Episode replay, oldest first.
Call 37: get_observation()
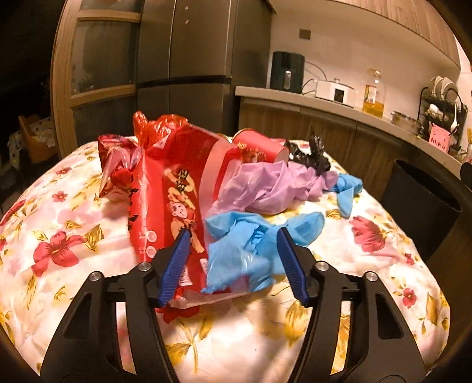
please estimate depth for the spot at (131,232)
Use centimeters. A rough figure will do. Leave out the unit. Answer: 10
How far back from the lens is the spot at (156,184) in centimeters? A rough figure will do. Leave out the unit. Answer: 13
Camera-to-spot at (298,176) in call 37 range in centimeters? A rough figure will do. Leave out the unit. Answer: 22
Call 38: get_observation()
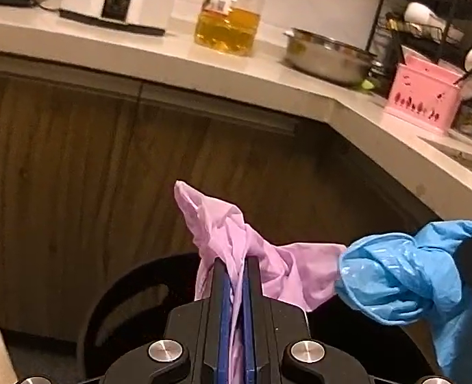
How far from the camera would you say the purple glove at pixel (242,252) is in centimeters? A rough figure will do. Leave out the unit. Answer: 13
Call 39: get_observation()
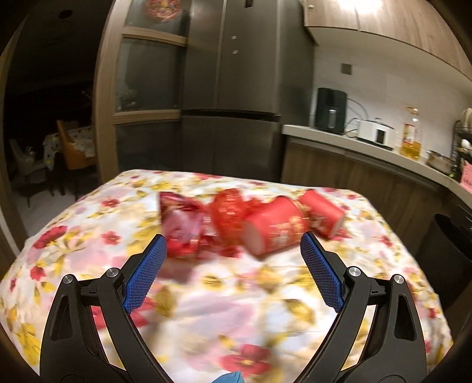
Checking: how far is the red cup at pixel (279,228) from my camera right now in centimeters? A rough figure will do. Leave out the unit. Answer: 22
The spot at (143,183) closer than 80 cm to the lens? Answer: Yes.
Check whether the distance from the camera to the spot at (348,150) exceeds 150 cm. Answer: No.
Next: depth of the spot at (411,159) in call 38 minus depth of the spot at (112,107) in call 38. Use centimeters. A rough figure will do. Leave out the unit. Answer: -20
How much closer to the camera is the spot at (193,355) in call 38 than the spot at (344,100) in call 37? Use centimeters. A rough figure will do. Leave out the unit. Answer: 73
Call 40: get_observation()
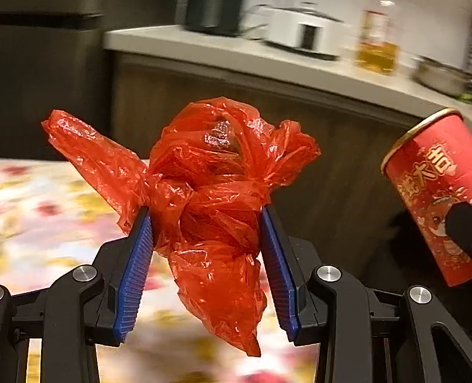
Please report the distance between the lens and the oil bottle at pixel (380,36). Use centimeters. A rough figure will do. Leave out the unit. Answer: 91
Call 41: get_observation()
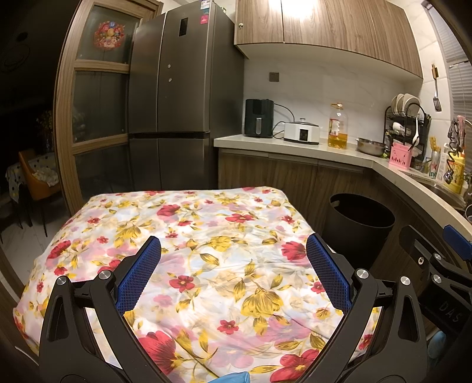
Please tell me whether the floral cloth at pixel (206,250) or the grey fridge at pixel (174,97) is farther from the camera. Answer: grey fridge
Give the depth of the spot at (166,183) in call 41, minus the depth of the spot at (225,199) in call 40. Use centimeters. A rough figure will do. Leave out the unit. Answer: 108
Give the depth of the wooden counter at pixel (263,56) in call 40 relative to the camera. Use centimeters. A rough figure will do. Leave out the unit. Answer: 71
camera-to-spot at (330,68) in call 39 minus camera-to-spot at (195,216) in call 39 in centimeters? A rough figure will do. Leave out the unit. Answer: 82
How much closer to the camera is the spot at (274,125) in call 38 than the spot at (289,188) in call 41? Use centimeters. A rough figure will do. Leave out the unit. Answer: 29
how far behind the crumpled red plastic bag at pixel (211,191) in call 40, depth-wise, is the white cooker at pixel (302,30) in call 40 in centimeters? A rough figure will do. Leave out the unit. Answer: 76
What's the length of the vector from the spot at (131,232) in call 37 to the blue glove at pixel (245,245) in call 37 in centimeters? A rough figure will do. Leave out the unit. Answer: 8
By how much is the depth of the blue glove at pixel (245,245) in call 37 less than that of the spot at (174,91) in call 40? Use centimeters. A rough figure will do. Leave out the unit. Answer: 68
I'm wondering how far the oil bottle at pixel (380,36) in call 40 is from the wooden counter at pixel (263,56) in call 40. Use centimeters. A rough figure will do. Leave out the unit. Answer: 52
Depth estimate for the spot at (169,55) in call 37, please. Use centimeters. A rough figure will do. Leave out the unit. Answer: 76
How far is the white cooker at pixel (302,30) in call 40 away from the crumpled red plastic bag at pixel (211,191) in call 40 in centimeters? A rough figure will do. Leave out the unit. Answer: 93
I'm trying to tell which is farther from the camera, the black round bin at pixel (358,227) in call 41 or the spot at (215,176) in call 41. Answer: spot at (215,176) in call 41
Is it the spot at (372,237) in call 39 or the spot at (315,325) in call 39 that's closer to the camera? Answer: spot at (315,325) in call 39
